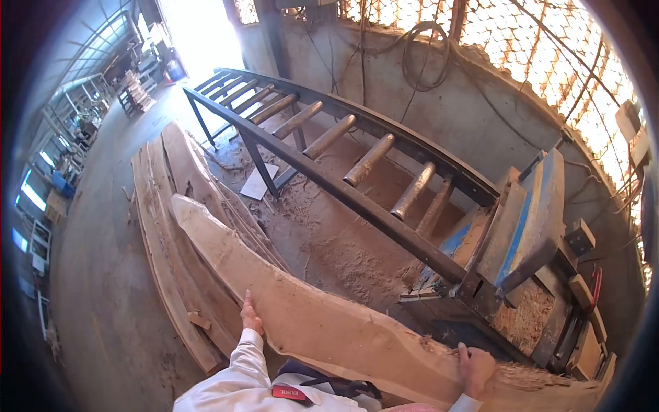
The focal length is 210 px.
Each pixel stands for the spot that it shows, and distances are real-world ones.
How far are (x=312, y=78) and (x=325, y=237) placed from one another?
137.9 centimetres

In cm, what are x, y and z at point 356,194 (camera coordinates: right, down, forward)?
(7.1, -7.3, 71.1)

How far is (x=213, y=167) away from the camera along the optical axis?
2.045 m

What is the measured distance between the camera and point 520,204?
1.574 feet

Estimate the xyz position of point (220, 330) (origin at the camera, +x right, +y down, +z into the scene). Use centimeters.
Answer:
(-77.0, 76.3, 110.1)

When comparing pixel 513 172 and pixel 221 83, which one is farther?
pixel 221 83

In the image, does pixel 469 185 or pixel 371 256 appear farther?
pixel 371 256

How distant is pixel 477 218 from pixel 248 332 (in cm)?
95.0

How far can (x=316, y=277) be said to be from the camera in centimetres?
151.0

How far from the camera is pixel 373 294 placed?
143.1 cm

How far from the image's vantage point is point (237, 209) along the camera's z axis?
5.272 ft

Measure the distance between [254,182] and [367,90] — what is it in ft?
4.391

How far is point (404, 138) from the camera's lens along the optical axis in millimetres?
810

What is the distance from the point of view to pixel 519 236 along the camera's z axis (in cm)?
44.5

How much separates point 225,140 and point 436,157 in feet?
8.521

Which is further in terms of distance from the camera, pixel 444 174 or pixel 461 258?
pixel 444 174

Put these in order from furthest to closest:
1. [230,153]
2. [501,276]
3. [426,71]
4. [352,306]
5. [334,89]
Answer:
1. [230,153]
2. [334,89]
3. [426,71]
4. [352,306]
5. [501,276]

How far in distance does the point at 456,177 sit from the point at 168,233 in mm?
2120

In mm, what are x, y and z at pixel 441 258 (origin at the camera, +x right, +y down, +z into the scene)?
(338, 135, 604)

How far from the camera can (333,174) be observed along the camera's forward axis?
203.2cm

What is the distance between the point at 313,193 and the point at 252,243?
2.338 ft

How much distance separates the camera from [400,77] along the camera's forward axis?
103.8 cm

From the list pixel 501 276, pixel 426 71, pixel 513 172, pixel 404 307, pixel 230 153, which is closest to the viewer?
pixel 501 276
